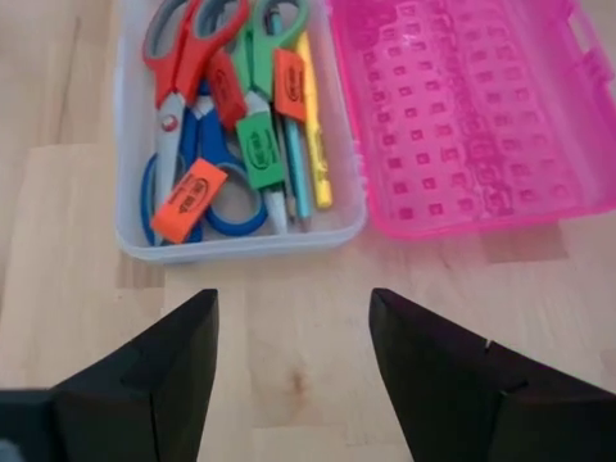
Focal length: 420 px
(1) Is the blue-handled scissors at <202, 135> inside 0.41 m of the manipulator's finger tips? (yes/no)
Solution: yes
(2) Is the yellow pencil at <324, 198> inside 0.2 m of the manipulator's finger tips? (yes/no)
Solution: yes
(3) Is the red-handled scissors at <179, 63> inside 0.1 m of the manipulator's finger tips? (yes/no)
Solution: no
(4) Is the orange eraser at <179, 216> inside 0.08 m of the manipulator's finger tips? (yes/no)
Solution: no
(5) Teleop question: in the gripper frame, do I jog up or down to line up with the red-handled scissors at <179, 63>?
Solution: up
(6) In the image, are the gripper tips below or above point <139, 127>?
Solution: below
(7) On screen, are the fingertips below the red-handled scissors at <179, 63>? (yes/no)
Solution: yes
